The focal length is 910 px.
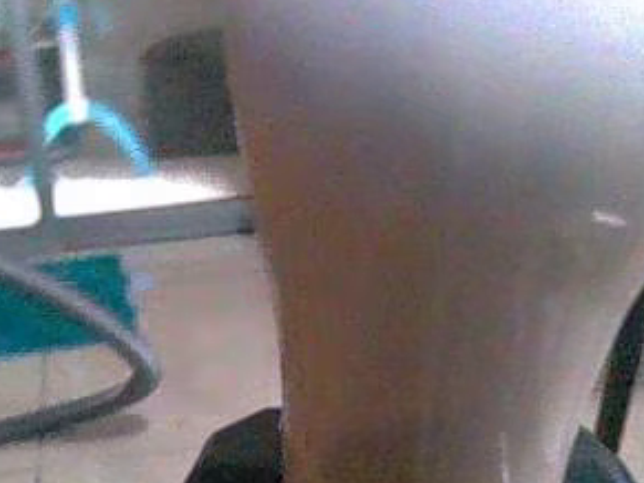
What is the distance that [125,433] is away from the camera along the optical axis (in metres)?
1.153

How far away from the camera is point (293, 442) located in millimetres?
59

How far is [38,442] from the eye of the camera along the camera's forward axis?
1137 mm

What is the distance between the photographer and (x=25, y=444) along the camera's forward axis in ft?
3.712
